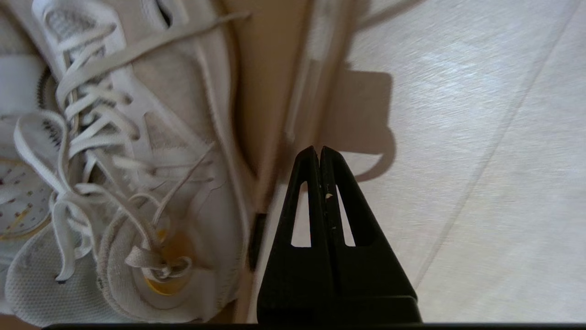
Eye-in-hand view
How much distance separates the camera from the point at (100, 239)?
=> Depth: 6.3 inches.
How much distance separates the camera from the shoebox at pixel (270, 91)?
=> Depth: 6.5 inches.
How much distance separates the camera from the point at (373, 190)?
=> Depth: 8.4 inches.
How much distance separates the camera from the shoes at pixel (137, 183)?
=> Depth: 6.5 inches.
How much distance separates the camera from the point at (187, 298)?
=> Depth: 6.8 inches.
